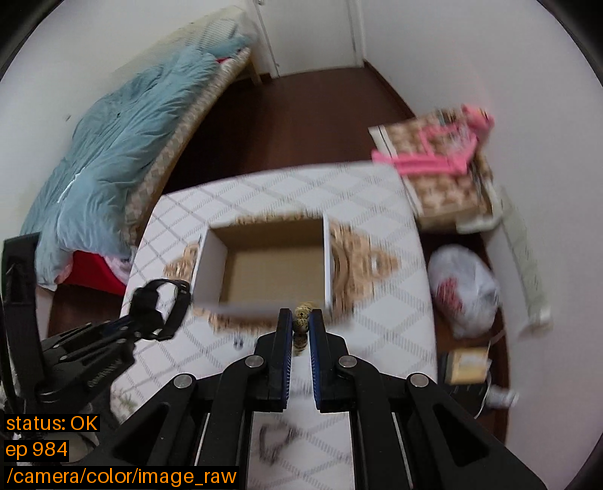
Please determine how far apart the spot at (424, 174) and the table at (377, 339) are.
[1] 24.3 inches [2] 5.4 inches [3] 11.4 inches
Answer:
1
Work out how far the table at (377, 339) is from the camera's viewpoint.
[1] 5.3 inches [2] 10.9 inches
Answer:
2
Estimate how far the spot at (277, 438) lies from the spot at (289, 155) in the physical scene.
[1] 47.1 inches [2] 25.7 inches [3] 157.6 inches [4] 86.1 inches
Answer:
1
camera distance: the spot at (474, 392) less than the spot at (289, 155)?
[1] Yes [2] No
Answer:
1
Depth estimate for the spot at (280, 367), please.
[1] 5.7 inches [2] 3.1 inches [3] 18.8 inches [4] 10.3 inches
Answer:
2
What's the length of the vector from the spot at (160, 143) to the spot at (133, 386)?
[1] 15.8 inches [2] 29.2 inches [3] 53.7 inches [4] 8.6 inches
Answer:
2
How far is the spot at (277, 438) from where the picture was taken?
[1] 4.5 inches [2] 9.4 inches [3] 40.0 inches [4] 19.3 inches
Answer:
2
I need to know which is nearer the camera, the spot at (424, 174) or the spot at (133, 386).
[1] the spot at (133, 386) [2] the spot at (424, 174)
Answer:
1
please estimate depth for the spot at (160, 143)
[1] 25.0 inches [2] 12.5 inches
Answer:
1
